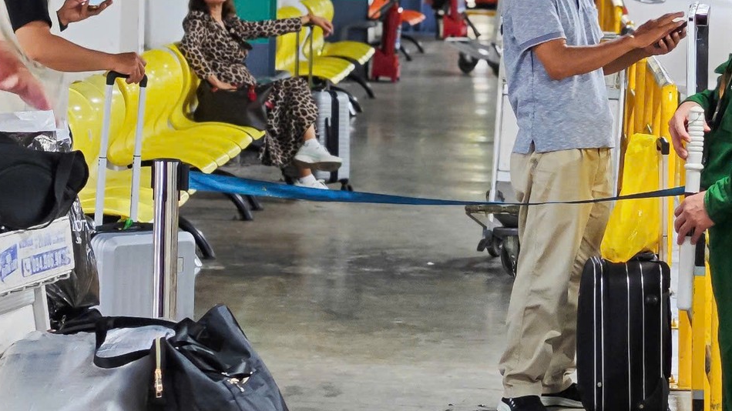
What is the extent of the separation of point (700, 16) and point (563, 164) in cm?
87

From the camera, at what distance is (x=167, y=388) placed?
129 inches

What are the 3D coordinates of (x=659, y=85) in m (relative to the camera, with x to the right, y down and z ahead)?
(1.04, -0.43, 5.76)

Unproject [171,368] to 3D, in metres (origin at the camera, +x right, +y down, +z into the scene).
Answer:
(-0.40, 0.33, 3.29)

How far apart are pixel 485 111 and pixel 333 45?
1.59m

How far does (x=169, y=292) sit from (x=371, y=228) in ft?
16.7

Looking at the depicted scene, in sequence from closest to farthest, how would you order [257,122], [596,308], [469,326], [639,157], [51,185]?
1. [51,185]
2. [596,308]
3. [639,157]
4. [469,326]
5. [257,122]

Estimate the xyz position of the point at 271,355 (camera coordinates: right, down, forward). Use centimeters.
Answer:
(-36, 57, 617)

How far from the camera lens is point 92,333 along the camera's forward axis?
3.49 metres

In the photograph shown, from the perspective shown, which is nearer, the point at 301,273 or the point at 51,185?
the point at 51,185

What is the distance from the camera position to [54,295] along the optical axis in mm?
4156

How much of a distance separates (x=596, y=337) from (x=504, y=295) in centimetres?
263

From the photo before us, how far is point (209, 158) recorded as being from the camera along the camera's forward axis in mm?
7782

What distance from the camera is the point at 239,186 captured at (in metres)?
4.44

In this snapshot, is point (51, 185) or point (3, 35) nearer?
point (51, 185)

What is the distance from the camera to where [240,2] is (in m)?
13.4

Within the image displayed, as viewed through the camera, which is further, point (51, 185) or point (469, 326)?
point (469, 326)

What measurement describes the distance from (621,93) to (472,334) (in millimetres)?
1210

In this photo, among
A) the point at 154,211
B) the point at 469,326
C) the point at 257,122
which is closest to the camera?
the point at 154,211

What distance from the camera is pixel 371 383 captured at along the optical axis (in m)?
5.80

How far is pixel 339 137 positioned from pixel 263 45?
2763 millimetres

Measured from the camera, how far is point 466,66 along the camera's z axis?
19579mm

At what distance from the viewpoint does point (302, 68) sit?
13118 mm
